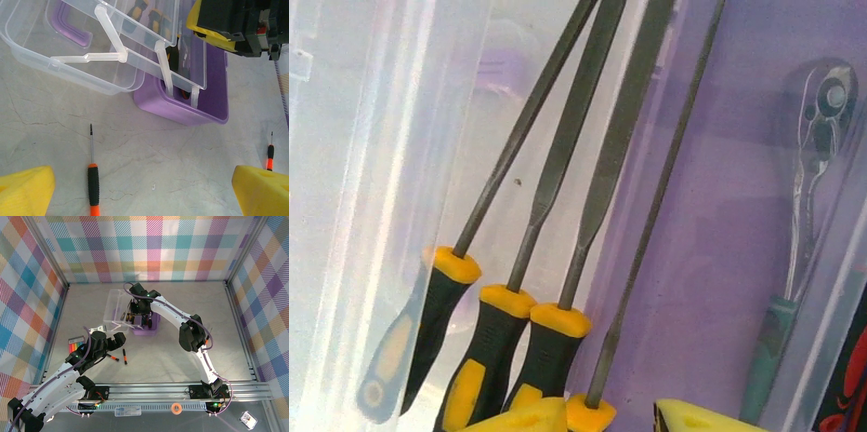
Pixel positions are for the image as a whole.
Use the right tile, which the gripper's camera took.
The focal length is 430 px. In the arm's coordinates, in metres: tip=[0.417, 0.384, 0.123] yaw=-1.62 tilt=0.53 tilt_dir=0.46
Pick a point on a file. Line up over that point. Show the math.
File: at (648, 216)
Going straight down, the gripper lands at: (671, 337)
Error right in the image ≈ -0.009 m
Error up in the image ≈ 0.054 m
Image right, in the arm's axes = (cos(yaw), sin(yaw)) = (cos(-1.62), sin(-1.62)) = (-0.049, -0.999)
Image up, in the arm's axes = (-sin(yaw), cos(yaw)) = (0.999, -0.049)
Move = error right × image right + error up × image up = -0.009 × (-0.049, -0.999) + 0.054 × (0.999, -0.049) = (0.054, 0.006) m
Goal = tip + move = (0.417, 0.384) + (0.054, 0.006) = (0.471, 0.390) m
Length of the move = √(0.054² + 0.006²) = 0.054 m
Already lined up (within 0.02 m)? 0.054 ≥ 0.02, so no
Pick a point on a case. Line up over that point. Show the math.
Case: at (716, 271)
Going straight down, the gripper lands at: (671, 337)
Error right in the image ≈ 0.020 m
Error up in the image ≈ 0.029 m
Image right, in the arm's axes = (cos(yaw), sin(yaw)) = (cos(-1.62), sin(-1.62)) = (-0.049, -0.999)
Image up, in the arm's axes = (-sin(yaw), cos(yaw)) = (0.999, -0.049)
Move = error right × image right + error up × image up = 0.020 × (-0.049, -0.999) + 0.029 × (0.999, -0.049) = (0.028, -0.021) m
Goal = tip + move = (0.417, 0.384) + (0.028, -0.021) = (0.445, 0.363) m
Length of the move = √(0.028² + (-0.021)²) = 0.035 m
Already lined up (within 0.02 m)? 0.035 ≥ 0.02, so no
